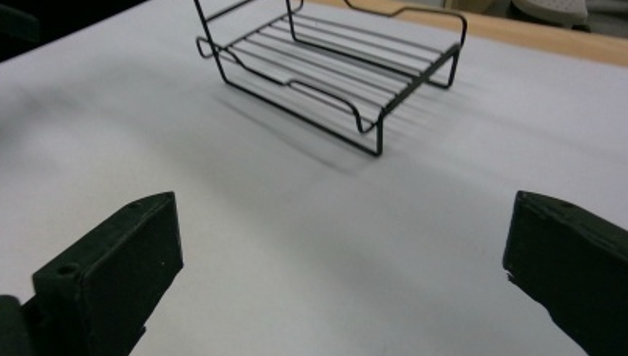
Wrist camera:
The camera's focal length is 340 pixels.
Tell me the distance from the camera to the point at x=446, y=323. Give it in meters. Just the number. 0.170
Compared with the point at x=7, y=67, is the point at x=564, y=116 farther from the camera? no
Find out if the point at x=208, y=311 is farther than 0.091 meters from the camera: yes
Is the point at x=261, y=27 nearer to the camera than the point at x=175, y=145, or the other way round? point at x=175, y=145
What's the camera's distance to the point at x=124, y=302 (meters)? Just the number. 0.067
